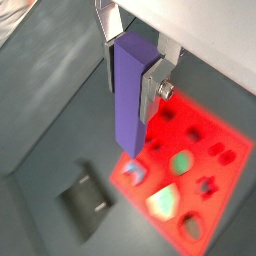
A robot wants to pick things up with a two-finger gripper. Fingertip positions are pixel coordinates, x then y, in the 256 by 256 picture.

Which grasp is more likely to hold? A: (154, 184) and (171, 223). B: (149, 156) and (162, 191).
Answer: A

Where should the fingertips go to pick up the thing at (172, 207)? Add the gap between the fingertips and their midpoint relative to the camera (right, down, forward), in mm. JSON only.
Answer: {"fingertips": [[146, 208], [180, 197]], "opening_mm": 64, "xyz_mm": [71, 105, 290]}

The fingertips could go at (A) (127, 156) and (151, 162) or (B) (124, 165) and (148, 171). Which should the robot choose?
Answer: B

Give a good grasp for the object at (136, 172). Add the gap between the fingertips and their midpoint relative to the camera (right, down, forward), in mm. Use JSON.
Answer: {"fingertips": [[129, 184], [142, 160]], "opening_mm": 50, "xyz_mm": [25, 77, 360]}

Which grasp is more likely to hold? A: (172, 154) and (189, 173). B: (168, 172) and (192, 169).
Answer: A

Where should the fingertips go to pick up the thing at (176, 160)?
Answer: [[171, 152], [189, 177]]

